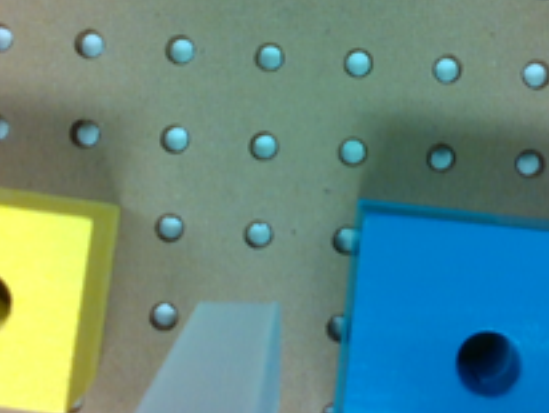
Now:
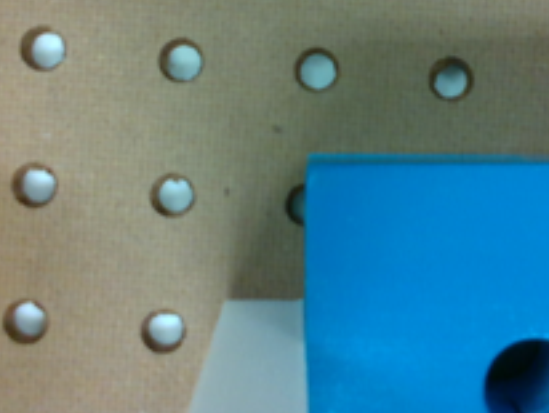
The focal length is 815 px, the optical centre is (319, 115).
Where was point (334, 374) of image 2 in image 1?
[367, 350]
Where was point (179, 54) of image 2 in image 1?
[262, 141]
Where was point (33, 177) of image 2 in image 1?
[167, 222]
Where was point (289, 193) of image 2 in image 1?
[334, 233]
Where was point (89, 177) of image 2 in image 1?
[204, 222]
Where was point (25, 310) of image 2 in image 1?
[163, 308]
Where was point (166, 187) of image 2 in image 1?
[253, 229]
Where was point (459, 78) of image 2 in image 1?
[447, 155]
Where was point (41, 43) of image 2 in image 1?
[172, 135]
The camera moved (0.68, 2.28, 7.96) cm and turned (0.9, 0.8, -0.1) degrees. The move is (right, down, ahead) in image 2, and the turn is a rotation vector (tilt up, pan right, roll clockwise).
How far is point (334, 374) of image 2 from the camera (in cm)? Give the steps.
In image 1: (367, 350)
Lens distortion: small
With the camera's turn undone = (367, 350) rotated by (-0.9, -0.8, 0.1) degrees = (355, 364)
Shift in x = 355 - 334 = 21 px
Pixels from centre = 355 - 319 = 36 px
Depth = (focal length * move right - pixels from centre * move ahead) / shift = (815 * 0.68 - 36 * 7.96) / 21 = (554.2 - 286.56) / 21 = 267.64 / 21 = 12.7 cm
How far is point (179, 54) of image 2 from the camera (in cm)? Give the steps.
In image 1: (262, 141)
Lens distortion: small
With the camera's turn undone = (262, 141) rotated by (-0.9, -0.8, 0.1) degrees = (250, 154)
Shift in y = 154 - 54 = 100 px
Pixels from centre = 154 - 115 = 39 px
Depth = (focal length * move down - pixels from centre * move ahead) / shift = (815 * 2.28 - 39 * 7.96) / 100 = (1858.2 - 310.44) / 100 = 1547.76 / 100 = 15.5 cm
